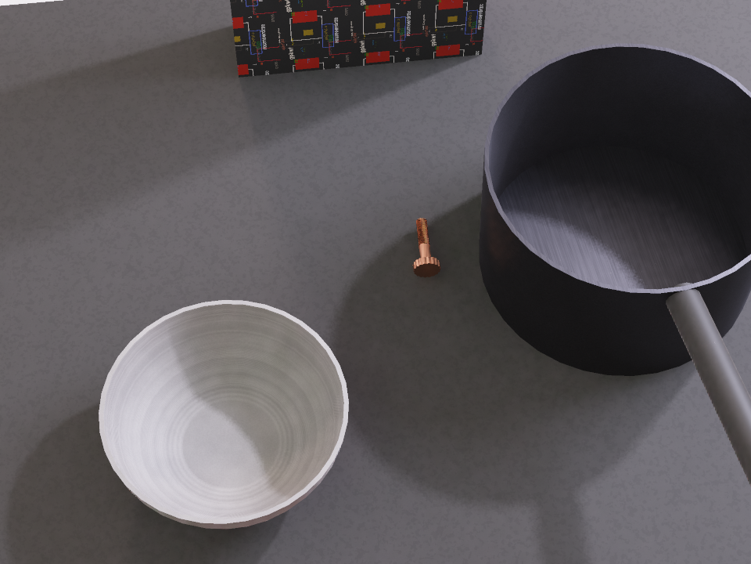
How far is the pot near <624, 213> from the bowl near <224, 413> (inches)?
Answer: roughly 12.8 inches
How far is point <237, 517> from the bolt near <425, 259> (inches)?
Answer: roughly 9.1 inches
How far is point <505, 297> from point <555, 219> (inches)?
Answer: roughly 3.8 inches
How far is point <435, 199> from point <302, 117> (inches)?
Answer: roughly 4.9 inches
